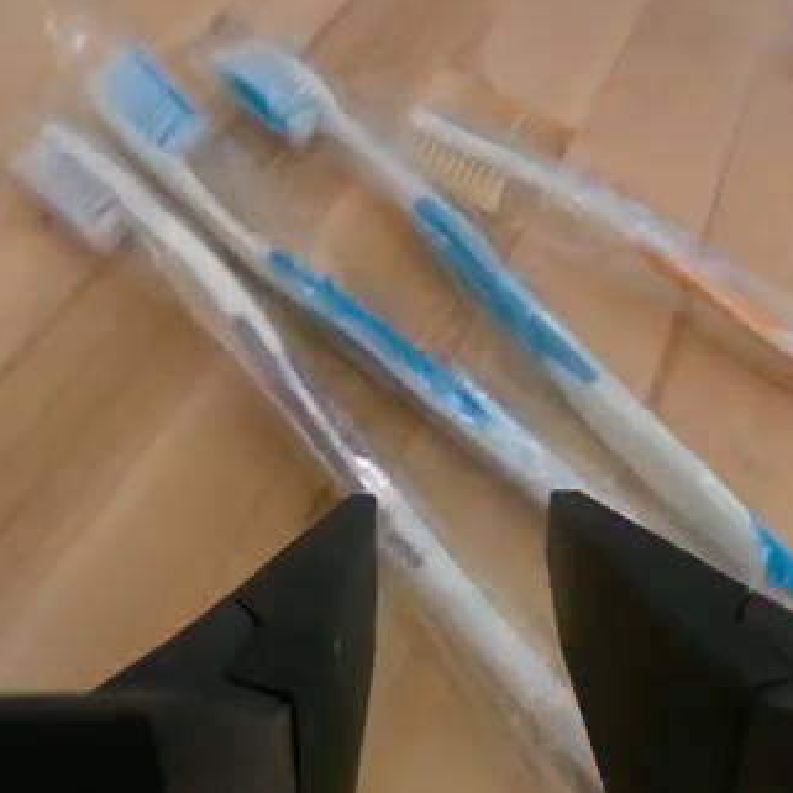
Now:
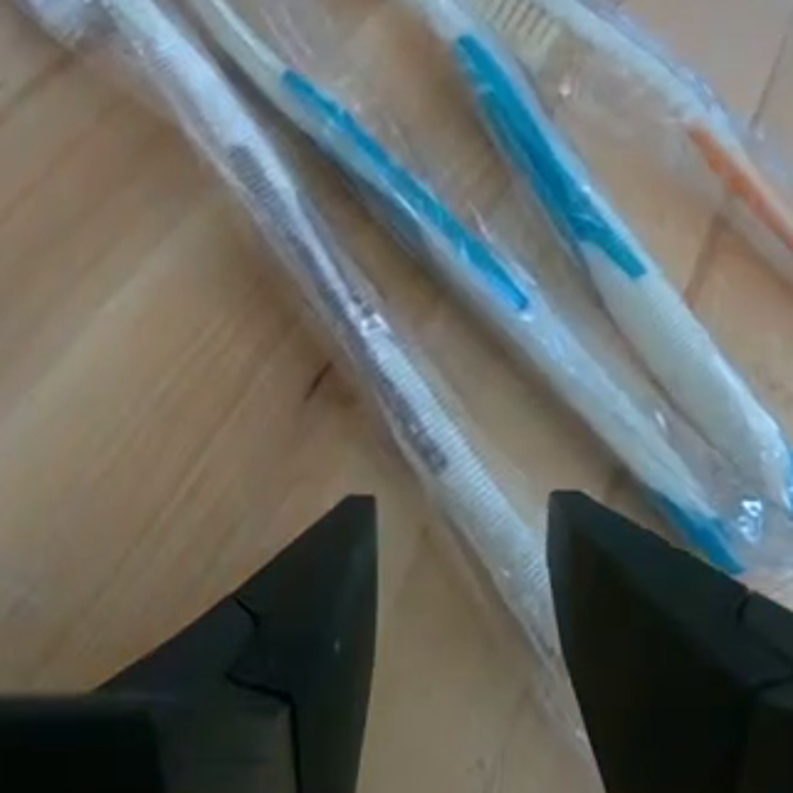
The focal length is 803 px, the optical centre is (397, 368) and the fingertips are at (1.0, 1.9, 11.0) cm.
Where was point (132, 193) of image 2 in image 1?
[152, 371]
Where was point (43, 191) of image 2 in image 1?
[83, 378]
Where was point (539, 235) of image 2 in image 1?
[506, 359]
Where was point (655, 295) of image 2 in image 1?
[610, 394]
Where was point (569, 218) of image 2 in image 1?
[528, 340]
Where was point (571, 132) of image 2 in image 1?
[526, 265]
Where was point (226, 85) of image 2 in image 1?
[225, 269]
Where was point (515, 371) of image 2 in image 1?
[488, 479]
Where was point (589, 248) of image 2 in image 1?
[550, 363]
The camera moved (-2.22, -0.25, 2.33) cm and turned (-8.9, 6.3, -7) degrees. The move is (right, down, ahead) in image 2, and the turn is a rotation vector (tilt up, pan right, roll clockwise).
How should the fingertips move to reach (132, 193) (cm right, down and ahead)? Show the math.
In image 1: (152, 371)
Lens distortion: small
Corrected for the turn = (152, 371) rotated by (8.9, -6.3, 7) degrees = (57, 206)
Shift in x = 57 - 132 = -75 px
Pixels from centre = 57 - 397 = -340 px
Depth = (focal length × move right - pixels from centre × move ahead) / shift = (803 × (-2.22) - (-340) × 2.33) / (-75) = (-1782.66 - (-792.2)) / (-75) = -990.46 / (-75) = 13.2 cm
Right of the camera = (x - centre x) × depth / focal length = (132 - 397) × 13.2 / 803 = -4.4 cm
Down from the camera = (y - centre y) × depth / focal length = (193 - 368) × 13.2 / 803 = -2.9 cm
Offset = (right, down, depth) - fingertips = (-4.4, -2.9, 13.2) - (1.0, 1.9, 11.0) = (-5.4, -4.8, 2.2) cm
If I closed now, would that point be between the fingertips? no
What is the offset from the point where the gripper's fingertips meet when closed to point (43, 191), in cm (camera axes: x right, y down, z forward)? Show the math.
In image 1: (83, 378)
Lens distortion: small
Corrected for the turn = (83, 378) rotated by (8.9, -6.3, 7) degrees = (-20, 203)
Shift in x = -20 - 43 = -63 px
Pixels from centre = -20 - 397 = -417 px
Depth = (focal length × move right - pixels from centre × move ahead) / shift = (803 × (-2.22) - (-417) × 2.33) / (-63) = (-1782.66 - (-971.61)) / (-63) = -811.05 / (-63) = 12.9 cm
Right of the camera = (x - centre x) × depth / focal length = (43 - 397) × 12.9 / 803 = -5.7 cm
Down from the camera = (y - centre y) × depth / focal length = (191 - 368) × 12.9 / 803 = -2.8 cm
Offset = (right, down, depth) - fingertips = (-5.7, -2.8, 12.9) - (1.0, 1.9, 11.0) = (-6.7, -4.7, 1.9) cm
If I closed now, would that point be between the fingertips? no
